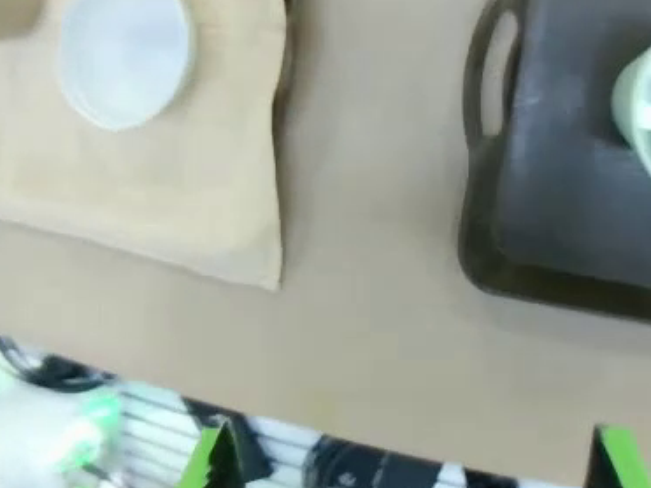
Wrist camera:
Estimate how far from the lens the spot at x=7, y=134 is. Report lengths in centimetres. about 52.5 centimetres
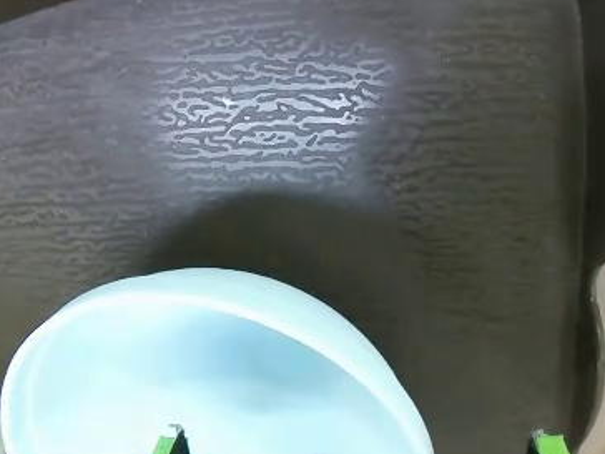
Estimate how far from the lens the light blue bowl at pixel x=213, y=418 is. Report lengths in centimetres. about 17.5 centimetres
